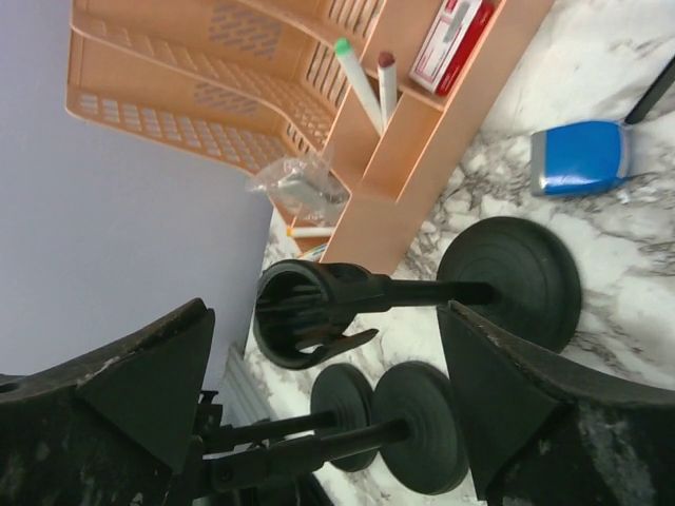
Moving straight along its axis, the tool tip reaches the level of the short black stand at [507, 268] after 97 mm.
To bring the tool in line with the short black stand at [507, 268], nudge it right.
